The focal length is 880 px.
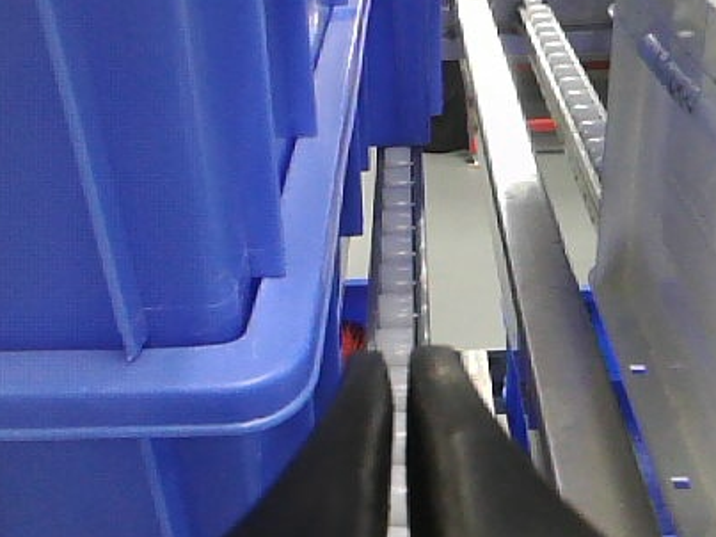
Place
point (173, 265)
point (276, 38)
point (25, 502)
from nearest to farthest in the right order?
point (173, 265) < point (25, 502) < point (276, 38)

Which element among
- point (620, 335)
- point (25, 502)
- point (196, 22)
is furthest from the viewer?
point (620, 335)

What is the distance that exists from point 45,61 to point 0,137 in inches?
0.89

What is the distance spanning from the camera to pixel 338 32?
1.522ft

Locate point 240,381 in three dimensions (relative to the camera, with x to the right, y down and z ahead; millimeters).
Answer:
(-28, 27, 219)

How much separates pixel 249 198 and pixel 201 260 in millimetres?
25

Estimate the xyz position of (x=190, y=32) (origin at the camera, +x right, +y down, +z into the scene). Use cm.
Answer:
(-3.6, -5.1, 18.9)

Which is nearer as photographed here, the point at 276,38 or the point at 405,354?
the point at 276,38

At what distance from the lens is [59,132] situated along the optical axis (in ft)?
0.652

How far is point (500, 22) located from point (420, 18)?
20.28 inches

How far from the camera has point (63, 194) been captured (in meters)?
0.207

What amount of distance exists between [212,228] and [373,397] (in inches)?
4.76

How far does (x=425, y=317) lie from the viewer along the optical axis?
53.7cm

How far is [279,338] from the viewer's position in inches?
9.13

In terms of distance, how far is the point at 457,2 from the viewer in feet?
3.512

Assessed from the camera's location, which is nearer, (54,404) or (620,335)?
(54,404)

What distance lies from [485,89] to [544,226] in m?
0.271

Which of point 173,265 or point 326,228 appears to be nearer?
point 173,265

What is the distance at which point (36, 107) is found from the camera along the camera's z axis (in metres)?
0.196

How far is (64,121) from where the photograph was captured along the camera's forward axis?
197 millimetres

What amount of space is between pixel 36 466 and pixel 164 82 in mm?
113

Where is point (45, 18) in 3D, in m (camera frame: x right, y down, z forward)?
(-0.063, -0.050, 0.177)

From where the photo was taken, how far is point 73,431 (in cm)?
22.4
